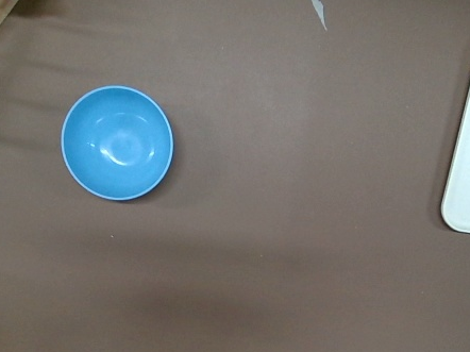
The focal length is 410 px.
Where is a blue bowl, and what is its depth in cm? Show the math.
Position in the image: (117, 134)
Endpoints: (117, 86), (117, 199)
Apparent size = 199 - 86 = 113 px
Physical size: about 13.6 cm
Distance = focal length * physical size / apparent size = 410 * 13.6 / 113 = 49.3 cm
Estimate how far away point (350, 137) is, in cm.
54.2
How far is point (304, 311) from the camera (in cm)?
58.6
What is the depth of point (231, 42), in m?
0.522
